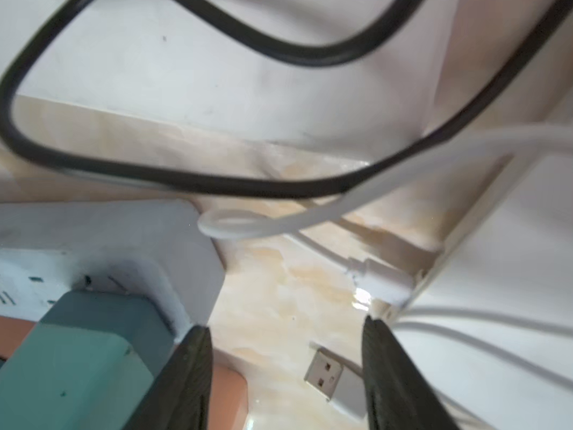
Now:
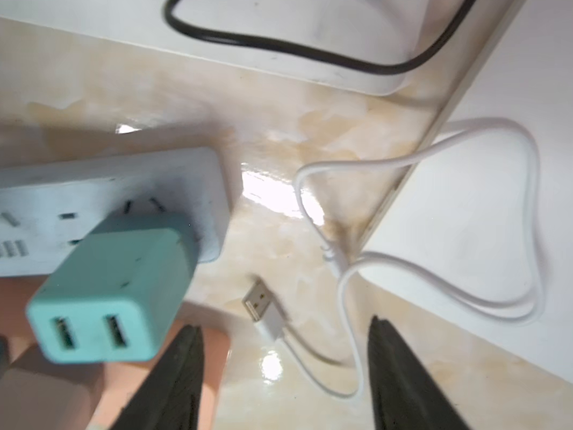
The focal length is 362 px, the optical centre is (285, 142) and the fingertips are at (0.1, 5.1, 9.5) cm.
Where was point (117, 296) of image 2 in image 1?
out of view
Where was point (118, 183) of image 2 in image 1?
[70, 257]
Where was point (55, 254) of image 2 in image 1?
[38, 308]
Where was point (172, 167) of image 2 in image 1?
[122, 245]
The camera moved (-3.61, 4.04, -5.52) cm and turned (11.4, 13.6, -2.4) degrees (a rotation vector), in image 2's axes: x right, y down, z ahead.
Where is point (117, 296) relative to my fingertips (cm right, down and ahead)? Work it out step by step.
Match in image 1: out of view, so can't triangulate
Depth by eye ≈ 11.2 cm
Right of the camera ≈ -5.2 cm
Down from the camera ≈ 4.5 cm
Offset = (right, down, depth) - fingertips = (-5.2, 4.5, 11.2) - (0.1, 5.1, 9.5) = (-5.3, -0.6, 1.7) cm
Between the fingers? no
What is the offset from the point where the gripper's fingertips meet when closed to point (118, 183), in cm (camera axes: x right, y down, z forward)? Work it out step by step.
Match in image 1: (70, 257)
Lens distortion: small
With the camera's turn undone = (70, 257) rotated by (-11.4, -13.6, 2.4) degrees = (-110, 365)
Shift in x = -110 - 118 = -228 px
Pixels from centre = -110 - 285 = -395 px
Depth = (focal length × move right - pixels from centre × move ahead) / shift = (362 × (-3.61) - (-395) × (-5.52)) / (-228) = (-1306.82 - 2180.4) / (-228) = -3487.22 / (-228) = 15.3 cm
Right of the camera = (x - centre x) × depth / focal length = (118 - 285) × 15.3 / 362 = -7.1 cm
Down from the camera = (y - centre y) × depth / focal length = (183 - 142) × 15.3 / 362 = 1.7 cm
Offset = (right, down, depth) - fingertips = (-7.1, 1.7, 15.3) - (0.1, 5.1, 9.5) = (-7.2, -3.4, 5.8) cm
Between the fingers? no
